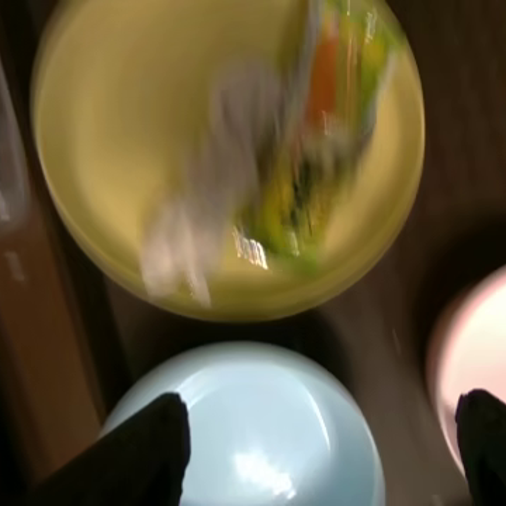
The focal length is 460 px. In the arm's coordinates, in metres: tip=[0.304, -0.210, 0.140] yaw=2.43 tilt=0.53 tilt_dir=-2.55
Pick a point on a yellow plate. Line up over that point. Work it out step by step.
Yellow plate: at (137, 54)
Where the gripper would land: (275, 332)
Gap right in the image ≈ -0.071 m
Gap up in the image ≈ 0.137 m
Image right, in the arm's axes = (cos(yaw), sin(yaw)) = (cos(2.43), sin(2.43)) = (-0.757, 0.653)
Image up, in the arm's axes = (-sin(yaw), cos(yaw)) = (-0.653, -0.757)
Move = gap right × image right + gap up × image up = -0.071 × (-0.757, 0.653) + 0.137 × (-0.653, -0.757) = (-0.036, -0.150) m
Goal = tip + move = (0.304, -0.210) + (-0.036, -0.150) = (0.268, -0.360) m
Distance to move = √((-0.036)² + (-0.150)²) = 0.154 m
Already lined up (within 0.02 m)? 0.154 ≥ 0.02, so no
